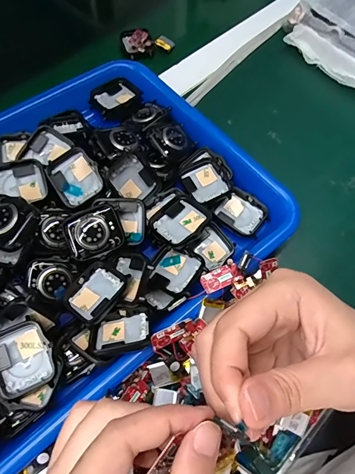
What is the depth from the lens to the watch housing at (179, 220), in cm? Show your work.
Opposite edges: (195, 201), (161, 241)
True size across the view ≈ 4.1 cm
Size in pixels = sqrt((195 - 161)^2 + (241 - 201)^2) = 52 px
Focal length ≈ 360 px
Distance from the camera = focal length * true size / size in pixels = 360 * 4.1 / 52 = 28.4 cm
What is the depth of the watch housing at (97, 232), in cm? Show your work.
Opposite edges: (67, 244), (120, 222)
True size across the view ≈ 4.2 cm
Size in pixels = sqrt((120 - 67)^2 + (244 - 222)^2) = 57 px
Distance from the camera = focal length * true size / size in pixels = 360 * 4.2 / 57 = 26.5 cm
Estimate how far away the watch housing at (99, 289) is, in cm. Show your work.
Opposite edges: (114, 268), (74, 315)
True size across the view ≈ 4.3 cm
Size in pixels = sqrt((114 - 74)^2 + (315 - 268)^2) = 62 px
Distance from the camera = focal length * true size / size in pixels = 360 * 4.3 / 62 = 25.0 cm
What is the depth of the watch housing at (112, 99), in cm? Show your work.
Opposite edges: (89, 99), (141, 99)
True size across the view ≈ 5.0 cm
Size in pixels = 141 - 89 = 52 px
Distance from the camera = focal length * true size / size in pixels = 360 * 5.0 / 52 = 34.6 cm
